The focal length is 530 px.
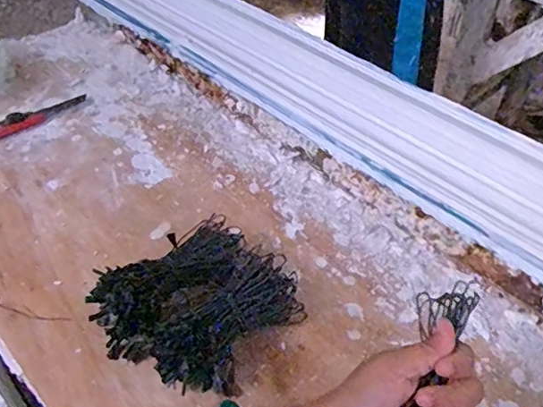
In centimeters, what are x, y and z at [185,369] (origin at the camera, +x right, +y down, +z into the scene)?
(-7.3, 14.2, 44.8)

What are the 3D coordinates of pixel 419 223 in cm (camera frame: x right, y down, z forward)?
(16.2, 2.2, 58.6)

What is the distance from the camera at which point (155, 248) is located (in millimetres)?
568

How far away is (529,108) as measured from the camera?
7.571 ft

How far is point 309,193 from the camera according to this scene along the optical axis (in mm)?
642

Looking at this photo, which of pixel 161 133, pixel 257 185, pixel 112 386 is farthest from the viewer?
pixel 161 133

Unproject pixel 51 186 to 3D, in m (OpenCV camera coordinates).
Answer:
(-0.261, -0.020, 0.619)

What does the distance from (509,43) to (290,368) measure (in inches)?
49.27

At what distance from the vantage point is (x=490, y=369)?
0.488 m

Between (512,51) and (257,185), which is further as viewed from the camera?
(512,51)

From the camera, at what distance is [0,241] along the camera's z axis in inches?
21.64

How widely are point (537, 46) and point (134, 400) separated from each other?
1.331m

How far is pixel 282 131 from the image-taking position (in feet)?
2.264

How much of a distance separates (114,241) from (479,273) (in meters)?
0.388

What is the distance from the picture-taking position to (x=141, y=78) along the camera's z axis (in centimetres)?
79.8

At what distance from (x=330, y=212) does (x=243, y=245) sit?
14.7 cm

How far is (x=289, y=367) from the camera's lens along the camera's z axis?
48.0cm

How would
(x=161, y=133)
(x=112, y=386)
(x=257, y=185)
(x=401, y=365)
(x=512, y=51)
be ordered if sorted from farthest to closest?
(x=512, y=51) > (x=161, y=133) > (x=257, y=185) > (x=112, y=386) > (x=401, y=365)

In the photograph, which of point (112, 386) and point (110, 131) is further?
point (110, 131)

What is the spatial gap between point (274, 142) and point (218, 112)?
0.102m

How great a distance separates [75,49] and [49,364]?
1.886 feet

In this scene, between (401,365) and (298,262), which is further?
(298,262)

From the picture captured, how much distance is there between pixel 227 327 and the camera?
0.468m
